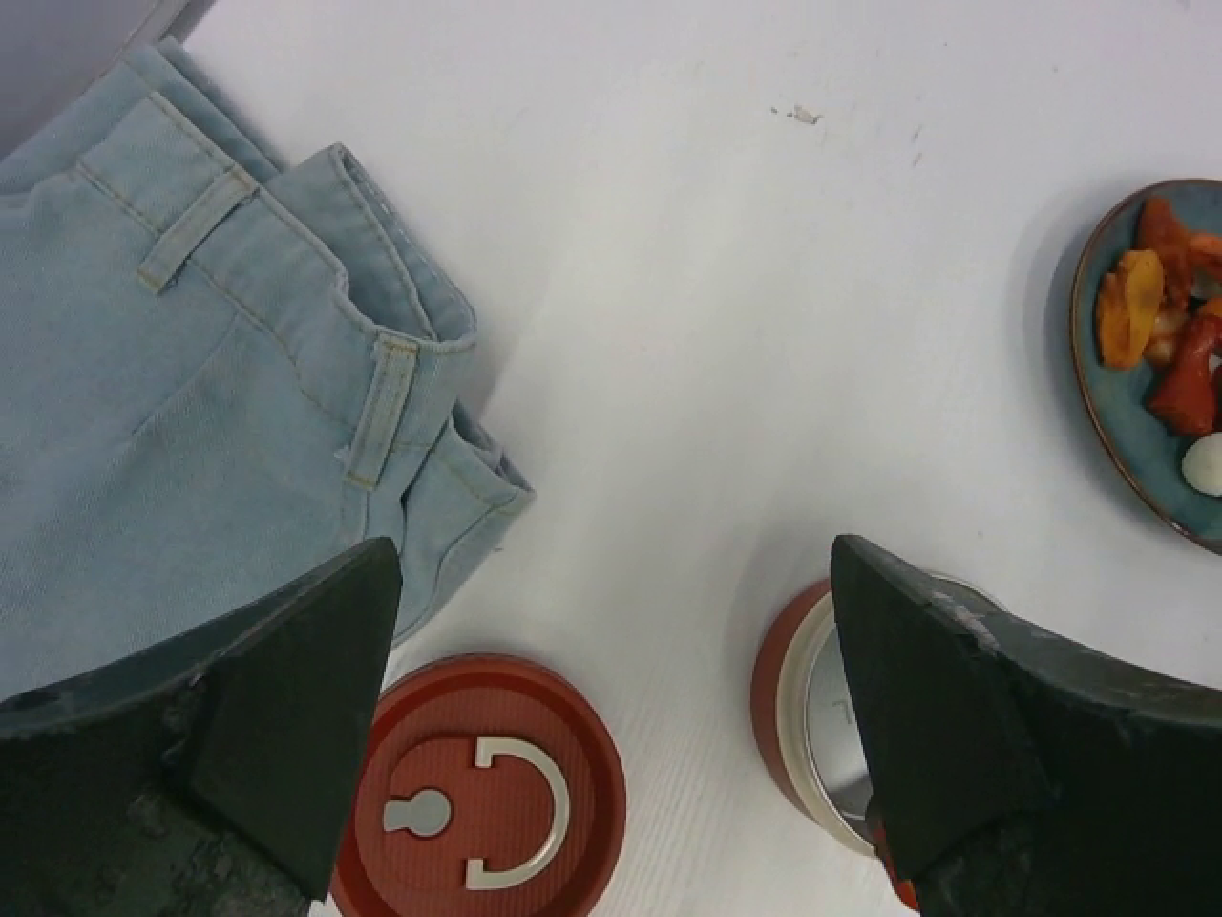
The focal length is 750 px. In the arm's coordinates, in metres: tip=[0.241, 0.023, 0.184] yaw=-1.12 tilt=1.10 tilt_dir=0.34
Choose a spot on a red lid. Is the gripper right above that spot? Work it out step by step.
Red lid: pixel (478, 793)
Going straight down, the gripper lands at: (531, 587)
Error right in the image ≈ -0.020 m
Error up in the image ≈ -0.078 m
Image right, in the arm's axes = (cos(yaw), sin(yaw)) = (cos(-1.12), sin(-1.12)) = (0.436, -0.900)
Image up, in the arm's axes = (-sin(yaw), cos(yaw)) = (0.900, 0.436)
Move = error right × image right + error up × image up = -0.020 × (0.436, -0.900) + (-0.078) × (0.900, 0.436) = (-0.079, -0.016) m
Target = tip + move = (0.241, 0.023) + (-0.079, -0.016) = (0.162, 0.007) m
Distance to move = √((-0.079)² + (-0.016)²) = 0.081 m
Lined up (within 0.02 m)? 0.081 ≥ 0.02, so no
